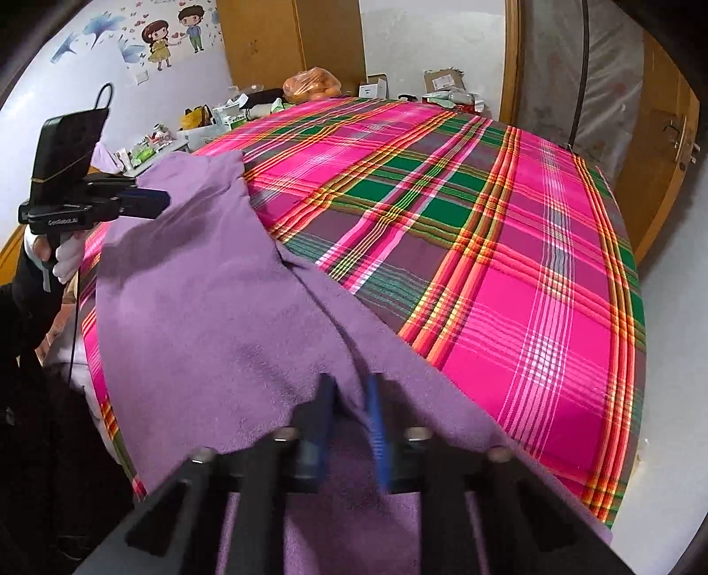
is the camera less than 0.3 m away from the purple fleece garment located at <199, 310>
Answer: Yep.
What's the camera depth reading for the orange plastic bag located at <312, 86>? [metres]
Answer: 0.949
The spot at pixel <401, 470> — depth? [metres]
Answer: 0.062
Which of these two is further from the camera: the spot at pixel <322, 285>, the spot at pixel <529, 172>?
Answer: spot at pixel <529, 172>
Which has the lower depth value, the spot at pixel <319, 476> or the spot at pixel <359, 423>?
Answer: spot at pixel <319, 476>
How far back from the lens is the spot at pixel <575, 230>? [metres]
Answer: 0.194
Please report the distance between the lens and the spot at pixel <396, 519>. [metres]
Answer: 0.083
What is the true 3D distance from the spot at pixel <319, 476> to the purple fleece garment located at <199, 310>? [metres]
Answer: 0.138
